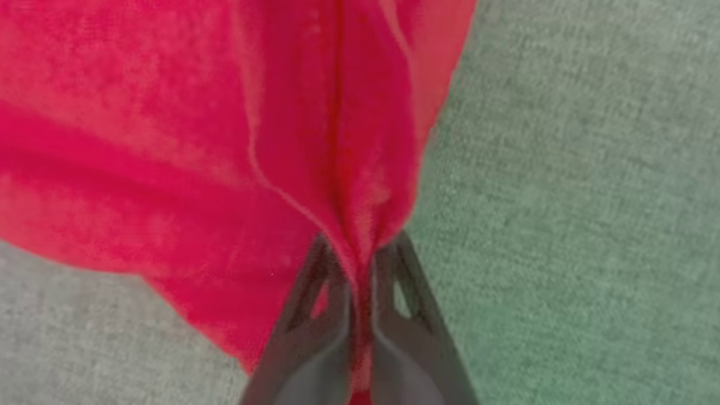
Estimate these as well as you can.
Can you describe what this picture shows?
A dark two-fingered gripper pinches a bunched piece of red fabric above a greyish-green, woven-looking surface.
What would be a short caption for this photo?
Gripper pinching red cloth
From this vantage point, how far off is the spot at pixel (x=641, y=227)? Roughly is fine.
111 millimetres
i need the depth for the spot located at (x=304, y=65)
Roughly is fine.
96 millimetres
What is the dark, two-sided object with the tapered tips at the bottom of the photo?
It is a gripper with two fingers.
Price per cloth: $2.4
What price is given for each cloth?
The price given is $2.4 per cloth.
